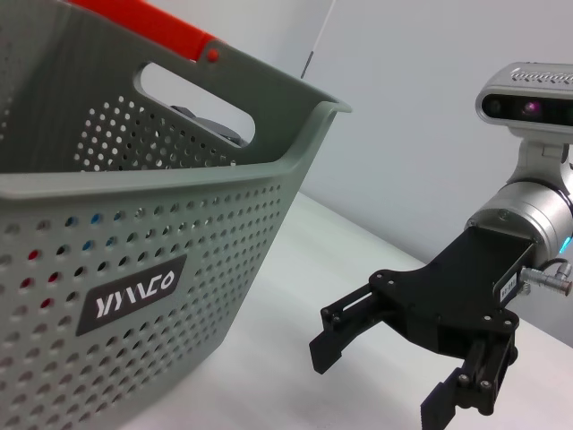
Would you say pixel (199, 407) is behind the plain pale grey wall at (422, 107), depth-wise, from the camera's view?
Nope
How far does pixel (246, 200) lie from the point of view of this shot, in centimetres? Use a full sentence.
Pixel (246, 200) appears at a camera distance of 27 centimetres.
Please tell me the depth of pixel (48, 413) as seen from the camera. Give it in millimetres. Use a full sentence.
Along the camera's viewing axis, pixel (48, 413) is 212 millimetres out.
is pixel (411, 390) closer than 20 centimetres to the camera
Nope
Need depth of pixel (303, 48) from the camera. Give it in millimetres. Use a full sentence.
Pixel (303, 48) sits 838 millimetres from the camera.
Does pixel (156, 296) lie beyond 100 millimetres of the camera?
Yep
